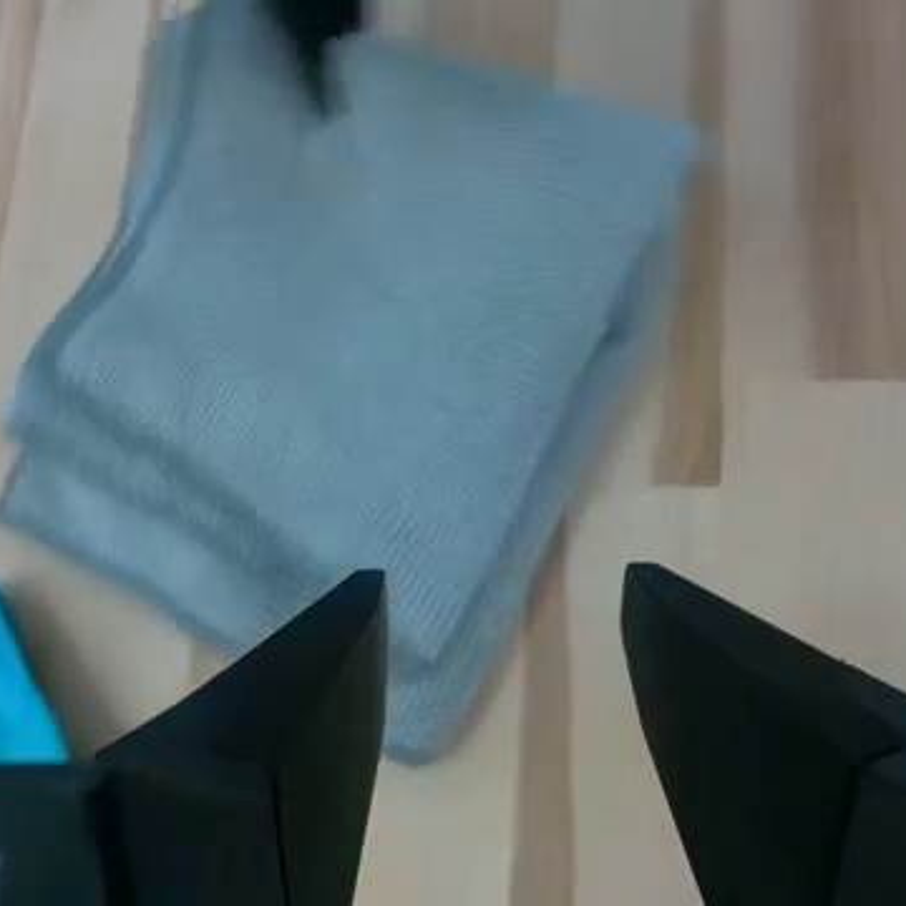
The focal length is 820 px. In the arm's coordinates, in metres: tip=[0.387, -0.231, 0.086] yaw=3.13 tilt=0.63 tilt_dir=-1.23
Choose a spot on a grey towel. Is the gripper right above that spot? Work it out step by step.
Grey towel: pixel (330, 363)
Where the gripper would land: (561, 626)
Error right in the image ≈ -0.058 m
Error up in the image ≈ 0.070 m
Image right, in the arm's axes = (cos(yaw), sin(yaw)) = (cos(3.13), sin(3.13)) = (-1.000, 0.012)
Image up, in the arm's axes = (-sin(yaw), cos(yaw)) = (-0.012, -1.000)
Move = error right * image right + error up * image up = -0.058 * (-1.000, 0.012) + 0.070 * (-0.012, -1.000) = (0.057, -0.071) m
New position = tip + move = (0.387, -0.231) + (0.057, -0.071) = (0.444, -0.302) m
Distance to move = sqrt(0.057^2 + (-0.071)^2) = 0.091 m
Lined up (within 0.02 m)? 0.091 >= 0.02, so no
